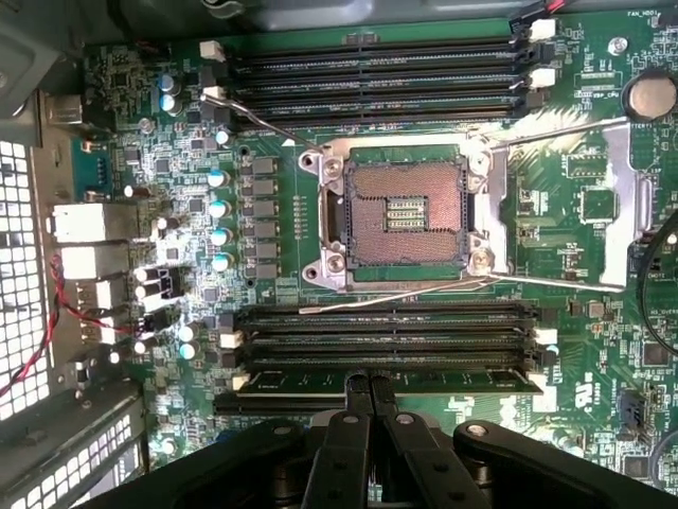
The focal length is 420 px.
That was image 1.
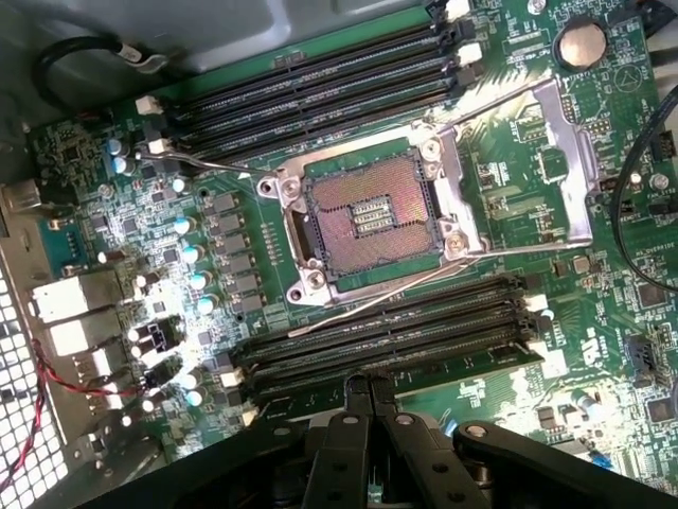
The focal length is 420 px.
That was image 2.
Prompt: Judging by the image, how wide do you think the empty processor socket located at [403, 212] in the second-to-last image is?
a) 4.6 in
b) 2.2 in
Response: b

